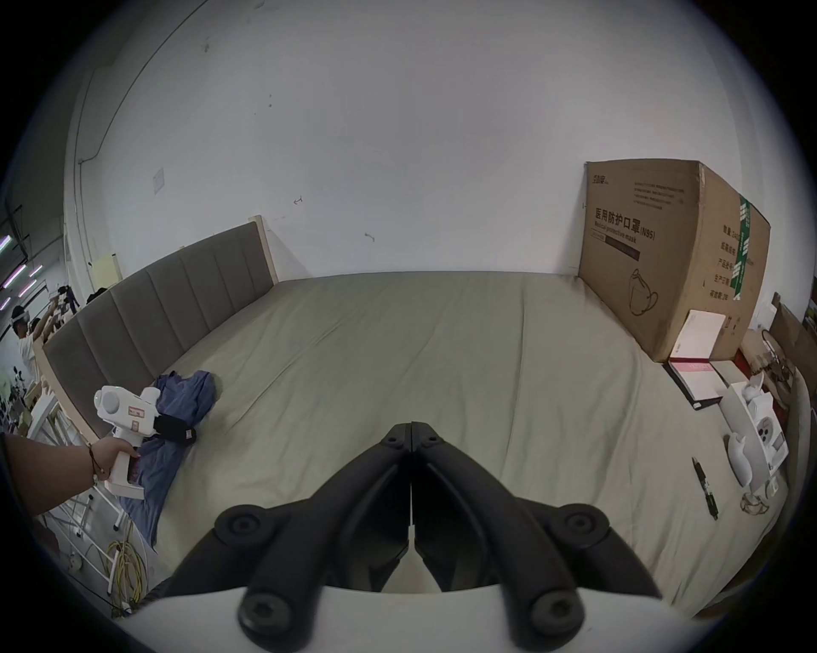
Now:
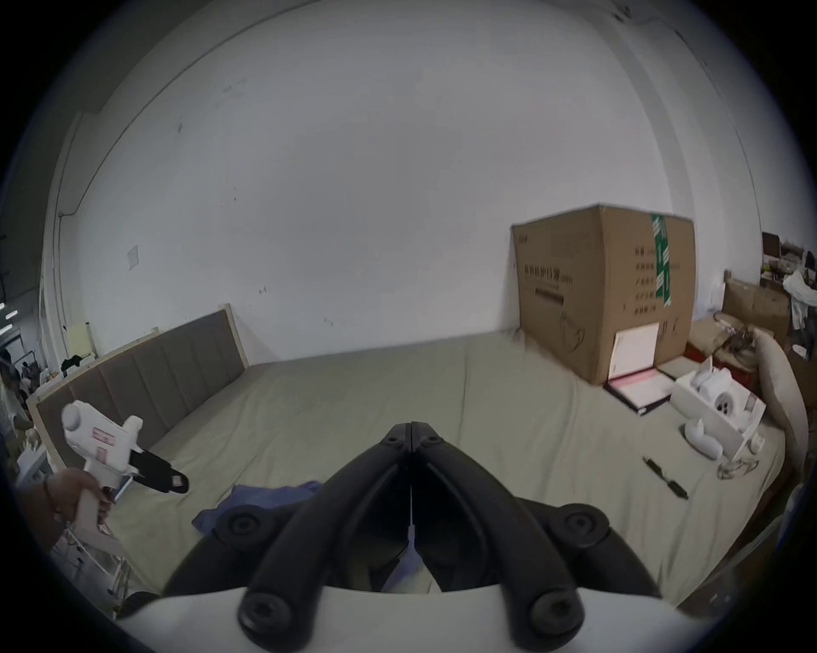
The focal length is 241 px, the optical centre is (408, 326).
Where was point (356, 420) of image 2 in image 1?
[394, 349]
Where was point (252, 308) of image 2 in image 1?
[285, 221]
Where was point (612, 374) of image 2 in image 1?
[674, 353]
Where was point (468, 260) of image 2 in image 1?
[535, 189]
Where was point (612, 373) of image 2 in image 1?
[674, 353]
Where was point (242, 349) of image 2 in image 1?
[272, 263]
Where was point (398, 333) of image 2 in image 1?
[447, 258]
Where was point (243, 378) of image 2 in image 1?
[271, 294]
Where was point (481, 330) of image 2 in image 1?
[537, 270]
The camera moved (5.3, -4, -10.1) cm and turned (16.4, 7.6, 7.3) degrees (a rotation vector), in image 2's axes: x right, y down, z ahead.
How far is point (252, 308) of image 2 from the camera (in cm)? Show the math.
Match in image 1: (285, 221)
Lens distortion: too large to triangulate
Estimated depth ≈ 112.3 cm
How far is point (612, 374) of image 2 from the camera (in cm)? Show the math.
Match in image 1: (674, 353)
Lens distortion: too large to triangulate
Estimated depth ≈ 52.0 cm
